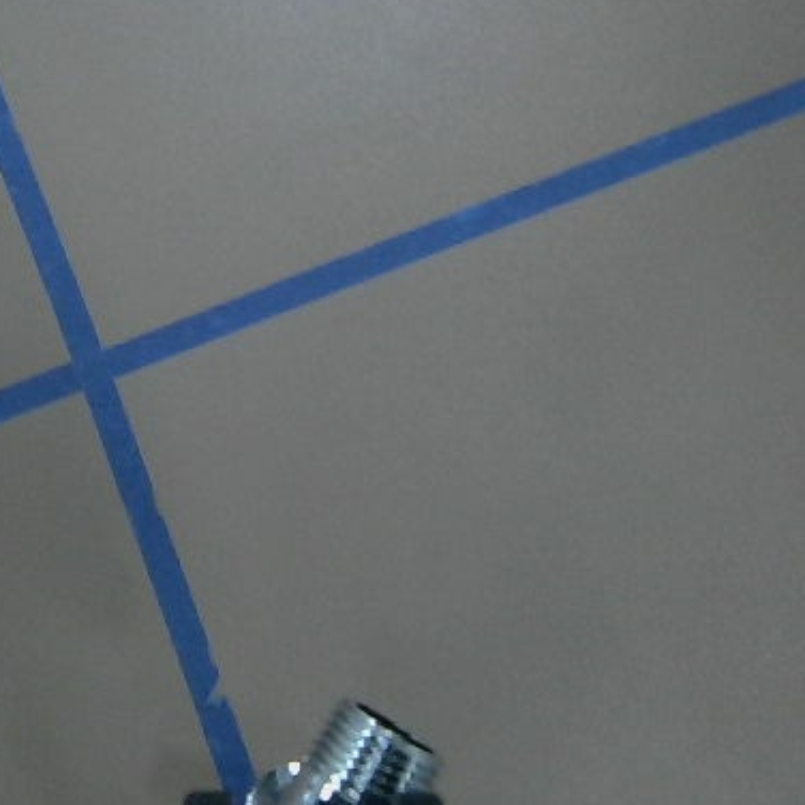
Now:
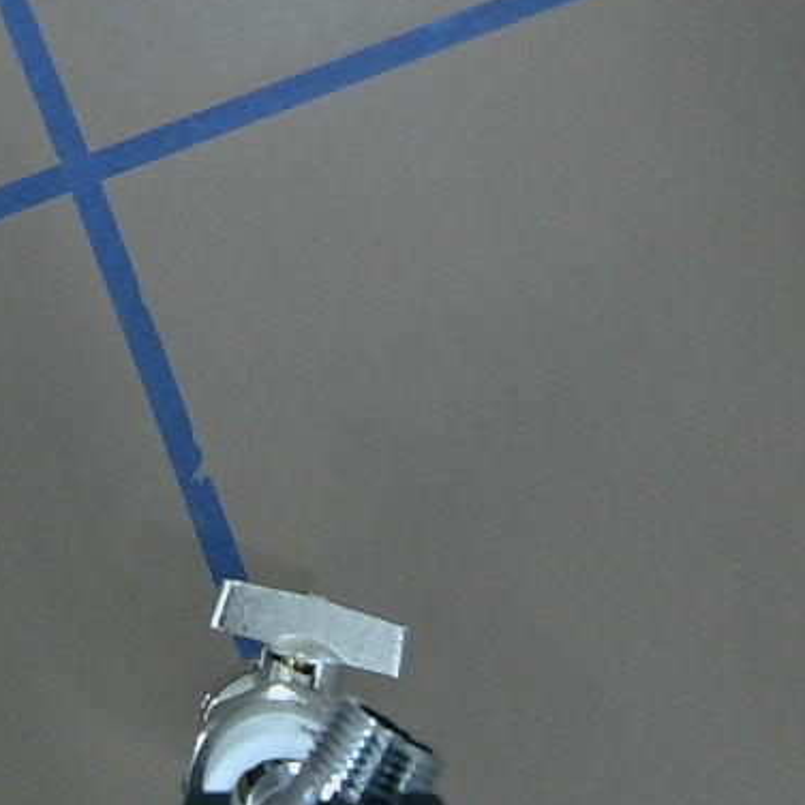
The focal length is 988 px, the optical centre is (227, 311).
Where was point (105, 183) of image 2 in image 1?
[119, 381]
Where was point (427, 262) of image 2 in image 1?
[455, 469]
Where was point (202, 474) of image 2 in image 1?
[219, 695]
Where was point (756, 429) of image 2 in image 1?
[803, 652]
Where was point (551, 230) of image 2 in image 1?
[584, 435]
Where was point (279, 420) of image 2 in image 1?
[301, 639]
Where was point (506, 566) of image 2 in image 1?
[541, 800]
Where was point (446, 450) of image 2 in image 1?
[476, 673]
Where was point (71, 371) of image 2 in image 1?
[83, 584]
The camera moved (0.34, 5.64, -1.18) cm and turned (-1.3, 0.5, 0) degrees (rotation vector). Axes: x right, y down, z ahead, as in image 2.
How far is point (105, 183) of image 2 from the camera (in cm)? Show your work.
Match in image 1: (119, 381)
Lens distortion: small
With the camera's turn undone = (119, 381) rotated by (1.3, -0.5, 0) degrees = (110, 359)
Parallax in y = 359 − 183 = 176 px
Pixels from centre = 359 − 311 = 48 px
Depth = (focal length × move down − pixels from centre × move ahead) / parallax = (988 × 5.64 − 48 × (-1.18)) / 176 = (5572.32 − (-56.64)) / 176 = 5628.96 / 176 = 32.0 cm
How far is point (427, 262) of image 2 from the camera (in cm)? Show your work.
Match in image 1: (455, 469)
Lens distortion: small
With the camera's turn undone = (455, 469) rotated by (1.3, -0.5, 0) degrees = (445, 446)
Parallax in y = 446 − 262 = 184 px
Pixels from centre = 446 − 311 = 135 px
Depth = (focal length × move down − pixels from centre × move ahead) / parallax = (988 × 5.64 − 135 × (-1.18)) / 184 = (5572.32 − (-159.3)) / 184 = 5731.62 / 184 = 31.2 cm
